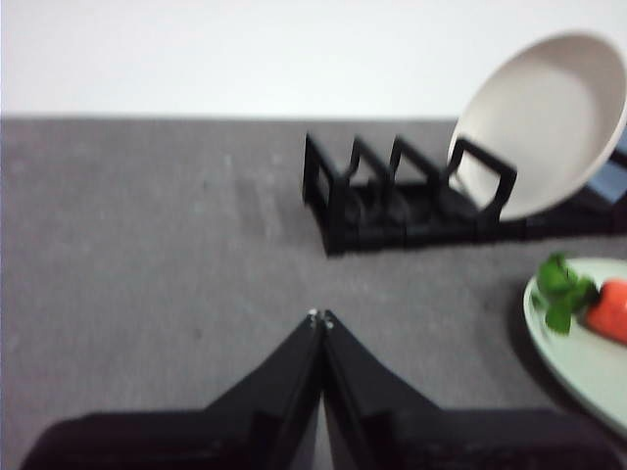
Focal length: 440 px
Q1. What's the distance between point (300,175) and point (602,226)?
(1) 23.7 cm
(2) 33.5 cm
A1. (2) 33.5 cm

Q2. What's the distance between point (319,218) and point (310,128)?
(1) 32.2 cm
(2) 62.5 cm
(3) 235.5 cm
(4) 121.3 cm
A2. (1) 32.2 cm

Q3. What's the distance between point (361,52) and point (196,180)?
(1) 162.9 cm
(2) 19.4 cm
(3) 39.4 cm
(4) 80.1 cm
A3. (3) 39.4 cm

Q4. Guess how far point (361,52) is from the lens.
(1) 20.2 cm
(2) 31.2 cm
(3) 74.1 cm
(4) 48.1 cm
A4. (3) 74.1 cm

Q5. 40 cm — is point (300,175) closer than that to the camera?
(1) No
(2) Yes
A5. (1) No

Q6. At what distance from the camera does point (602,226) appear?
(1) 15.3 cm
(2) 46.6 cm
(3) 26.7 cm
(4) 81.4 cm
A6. (2) 46.6 cm

